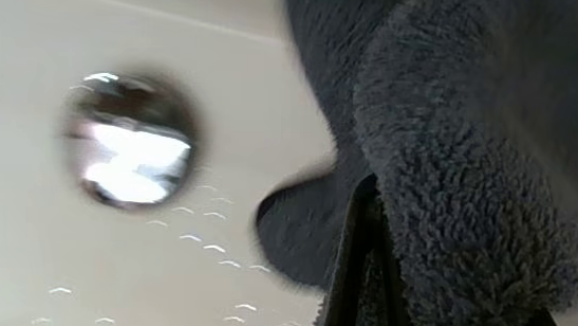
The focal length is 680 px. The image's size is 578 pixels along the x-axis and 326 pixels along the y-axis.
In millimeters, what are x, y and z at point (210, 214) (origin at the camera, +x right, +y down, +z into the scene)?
(-38, 26, 349)

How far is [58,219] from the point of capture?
0.38 meters

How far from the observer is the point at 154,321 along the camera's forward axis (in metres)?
0.37

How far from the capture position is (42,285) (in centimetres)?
39.0

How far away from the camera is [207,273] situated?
0.35 metres

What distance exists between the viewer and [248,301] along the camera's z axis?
34.5 cm

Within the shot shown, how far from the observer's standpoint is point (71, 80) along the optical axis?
0.37 metres

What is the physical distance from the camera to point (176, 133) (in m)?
0.35

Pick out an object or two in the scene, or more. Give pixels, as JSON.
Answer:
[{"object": "towel", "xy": [471, 151]}]

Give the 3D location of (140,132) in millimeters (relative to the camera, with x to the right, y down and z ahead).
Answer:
(-74, -15, 358)

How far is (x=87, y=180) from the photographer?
0.38 meters
